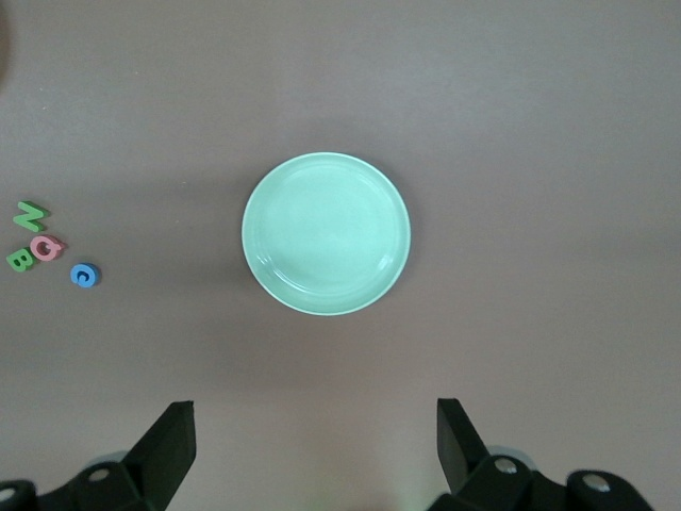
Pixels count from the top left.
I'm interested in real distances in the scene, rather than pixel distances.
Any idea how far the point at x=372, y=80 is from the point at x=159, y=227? approx. 31.3 cm
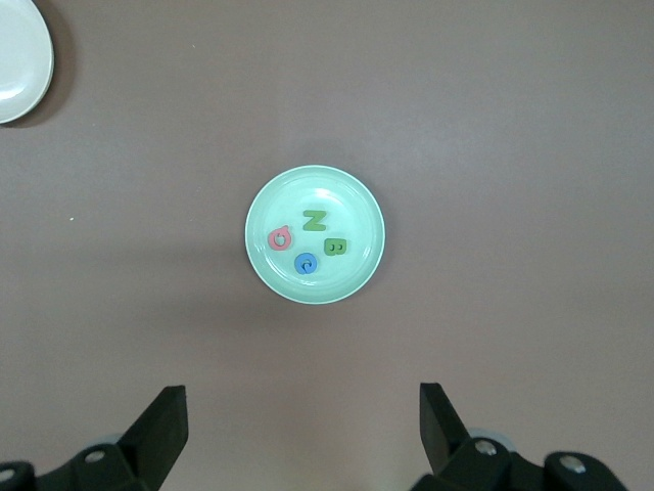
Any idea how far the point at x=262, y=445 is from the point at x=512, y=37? approx. 71.5 cm
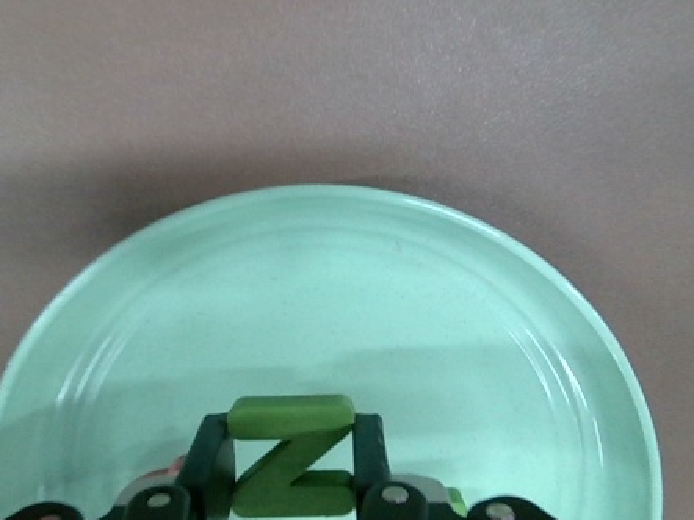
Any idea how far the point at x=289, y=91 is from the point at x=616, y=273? approx. 11.6 cm
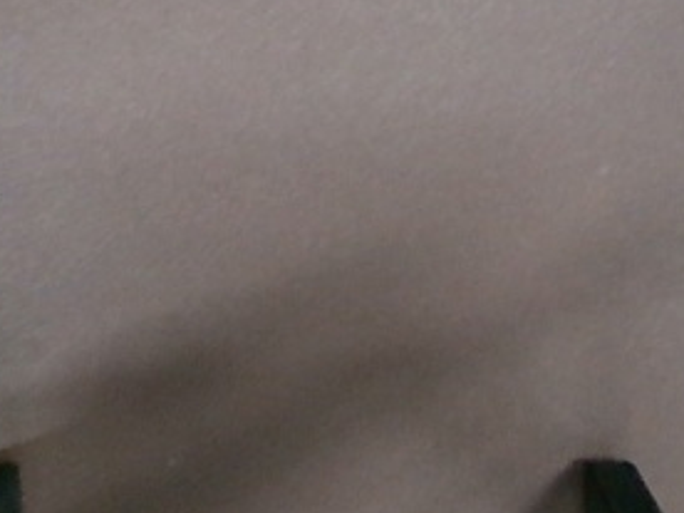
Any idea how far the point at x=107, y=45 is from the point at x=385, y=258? approx. 5.1 cm
